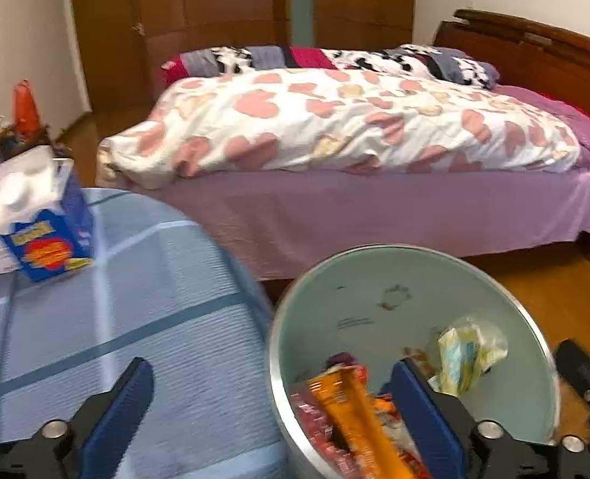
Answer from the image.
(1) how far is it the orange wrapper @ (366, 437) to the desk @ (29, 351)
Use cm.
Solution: 28.4 centimetres
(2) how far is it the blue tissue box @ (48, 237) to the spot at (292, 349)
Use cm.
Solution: 22.4 centimetres
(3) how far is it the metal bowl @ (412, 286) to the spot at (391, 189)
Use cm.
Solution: 52.0 centimetres
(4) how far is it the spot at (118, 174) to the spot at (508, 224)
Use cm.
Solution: 113.1 centimetres
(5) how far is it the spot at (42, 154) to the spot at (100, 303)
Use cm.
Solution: 13.4 centimetres
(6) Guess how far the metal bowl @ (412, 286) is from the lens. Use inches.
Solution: 11.7 inches
